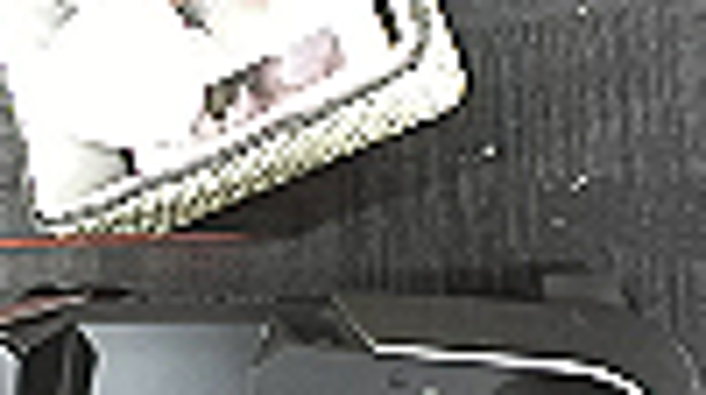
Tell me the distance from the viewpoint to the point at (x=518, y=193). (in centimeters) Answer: The point at (x=518, y=193) sits about 59.1 centimeters away.
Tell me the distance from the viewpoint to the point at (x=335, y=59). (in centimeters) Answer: The point at (x=335, y=59) sits about 54.3 centimeters away.
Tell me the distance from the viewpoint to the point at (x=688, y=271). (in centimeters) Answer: The point at (x=688, y=271) sits about 55.1 centimeters away.
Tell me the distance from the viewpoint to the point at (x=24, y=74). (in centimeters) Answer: The point at (x=24, y=74) sits about 57.0 centimeters away.
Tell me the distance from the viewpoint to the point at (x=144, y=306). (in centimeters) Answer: The point at (x=144, y=306) sits about 49.0 centimeters away.
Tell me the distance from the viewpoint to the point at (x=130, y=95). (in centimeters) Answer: The point at (x=130, y=95) sits about 50.8 centimeters away.
